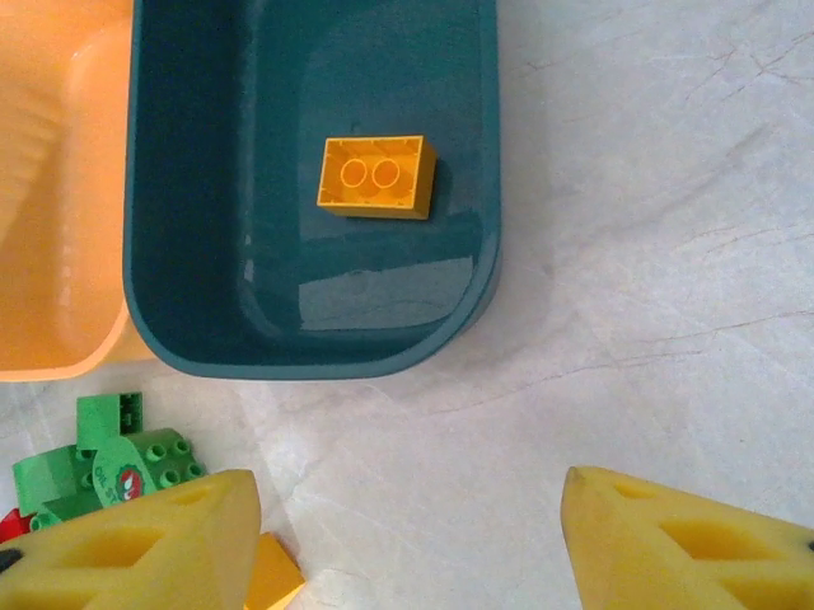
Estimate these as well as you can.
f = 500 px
Input: How far should the jaws open to grab the yellow brick at (374, 177)?
Output: 3.4 centimetres
Input: Distance of the green lego at (106, 416) from the lens?
Output: 29.0 centimetres
Input: So which is further, the yellow-orange container at (66, 324) or the yellow brick at (374, 177)?
Output: the yellow-orange container
